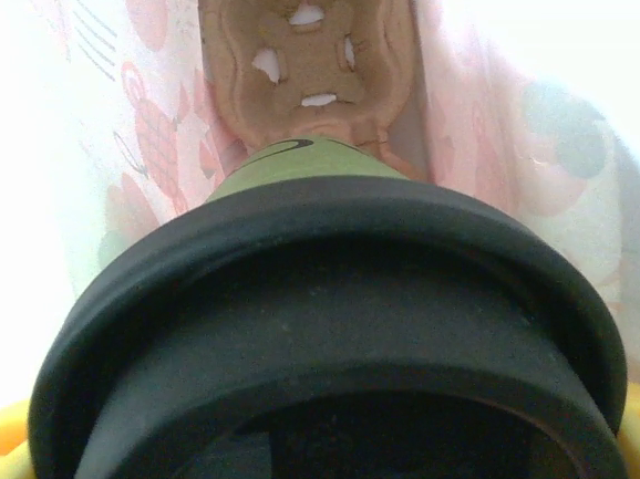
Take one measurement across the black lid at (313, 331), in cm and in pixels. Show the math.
True size: about 7.8 cm
Edges: (61, 331), (617, 331)
Apparent size = 617 - 61 = 556 px
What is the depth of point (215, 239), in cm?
5.4
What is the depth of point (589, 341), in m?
0.07
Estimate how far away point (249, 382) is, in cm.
4.4
